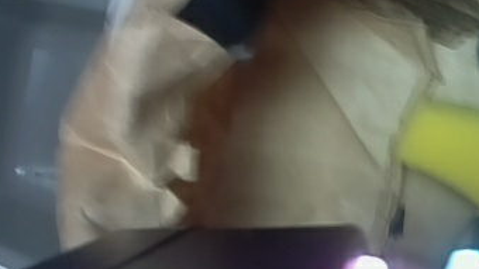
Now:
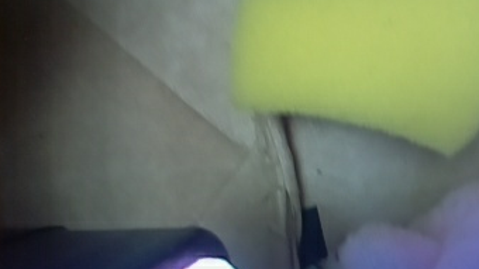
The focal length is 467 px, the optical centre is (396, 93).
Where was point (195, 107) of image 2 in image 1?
[358, 135]
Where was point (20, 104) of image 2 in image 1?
[257, 99]
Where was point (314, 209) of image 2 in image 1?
[404, 207]
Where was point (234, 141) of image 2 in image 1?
[374, 160]
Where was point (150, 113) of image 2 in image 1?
[332, 129]
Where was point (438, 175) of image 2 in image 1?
[475, 212]
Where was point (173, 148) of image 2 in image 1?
[339, 152]
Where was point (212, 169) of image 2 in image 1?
[356, 170]
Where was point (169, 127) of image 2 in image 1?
[341, 140]
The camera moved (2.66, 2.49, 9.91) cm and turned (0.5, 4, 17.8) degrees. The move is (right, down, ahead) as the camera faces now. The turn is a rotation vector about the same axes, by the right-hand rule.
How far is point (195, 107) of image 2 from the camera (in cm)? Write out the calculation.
Match in image 1: (358, 135)
Lens distortion: small
Without the rotation = (358, 135) rotated by (-0.5, -4, -17.8) degrees = (341, 154)
Disparity in x = 341 - 195 = 146 px
Pixels from centre = 341 - 396 = -55 px
Depth = (focal length * move right - pixels from centre * move ahead) / disparity = (467 * 2.66 - (-55) * 9.91) / 146 = (1242.22 - (-545.05)) / 146 = 1787.27 / 146 = 12.2 cm
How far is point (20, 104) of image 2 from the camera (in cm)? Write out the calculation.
Match in image 1: (257, 99)
Lens distortion: too large to triangulate
Depth: about 12.3 cm
